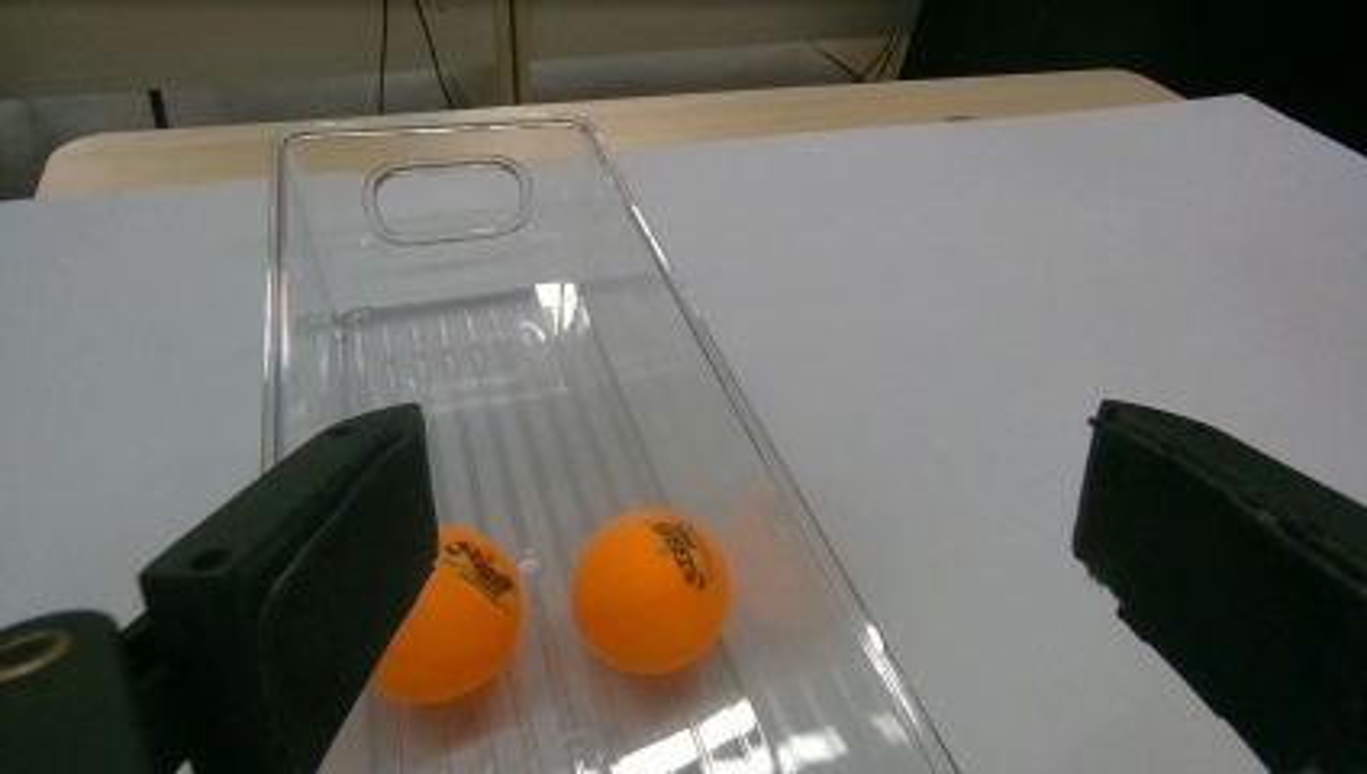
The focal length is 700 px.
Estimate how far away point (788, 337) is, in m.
0.290
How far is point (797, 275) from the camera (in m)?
0.320
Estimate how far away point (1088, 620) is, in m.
0.215
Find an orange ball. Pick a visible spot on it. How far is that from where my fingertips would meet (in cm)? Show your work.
Where the fingertips would meet: pixel (743, 433), depth ≈ 11.4 cm
Orange ball: pixel (652, 578), depth ≈ 16.2 cm
Ahead = object depth - fingertip depth = 16.2 - 11.4 = 4.8 cm
Right of the fingertips ≈ -1.7 cm
Down from the fingertips ≈ 3.7 cm
Distance = √(ahead² + right² + down²) = √(4.8² + (-1.7)² + 3.7²) = 6.3 cm
